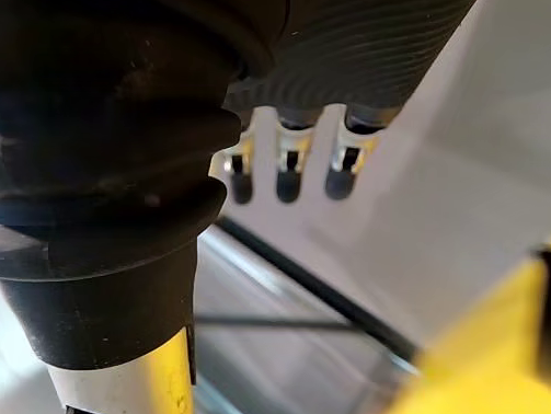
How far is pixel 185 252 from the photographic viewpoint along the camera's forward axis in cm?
7.3

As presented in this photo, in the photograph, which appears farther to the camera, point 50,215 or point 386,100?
point 386,100

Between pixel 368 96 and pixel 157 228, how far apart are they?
75mm

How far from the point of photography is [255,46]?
70mm

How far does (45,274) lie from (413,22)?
0.299ft

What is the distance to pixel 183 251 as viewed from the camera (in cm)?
7.2

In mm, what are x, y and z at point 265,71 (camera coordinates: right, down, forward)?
(-2, -30, 78)

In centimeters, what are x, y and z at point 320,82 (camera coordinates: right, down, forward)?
(1.2, -3.4, 9.6)

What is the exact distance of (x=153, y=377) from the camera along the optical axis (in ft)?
0.262

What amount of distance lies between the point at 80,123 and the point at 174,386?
73mm

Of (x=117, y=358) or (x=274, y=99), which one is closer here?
(x=117, y=358)

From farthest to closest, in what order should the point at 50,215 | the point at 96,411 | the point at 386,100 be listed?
the point at 386,100, the point at 96,411, the point at 50,215

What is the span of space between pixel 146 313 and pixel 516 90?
2.748ft

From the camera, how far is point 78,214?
5.6cm

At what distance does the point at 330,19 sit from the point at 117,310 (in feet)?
0.255

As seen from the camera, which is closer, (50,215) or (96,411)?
(50,215)

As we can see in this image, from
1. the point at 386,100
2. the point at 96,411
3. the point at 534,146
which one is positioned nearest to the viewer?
the point at 96,411

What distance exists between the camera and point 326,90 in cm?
10.0

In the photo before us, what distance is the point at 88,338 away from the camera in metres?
0.068

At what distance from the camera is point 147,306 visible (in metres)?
0.072

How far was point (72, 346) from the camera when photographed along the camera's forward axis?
6.9 centimetres

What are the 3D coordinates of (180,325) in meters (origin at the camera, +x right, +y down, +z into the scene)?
(-0.025, 0.031, 0.082)

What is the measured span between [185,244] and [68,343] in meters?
0.035
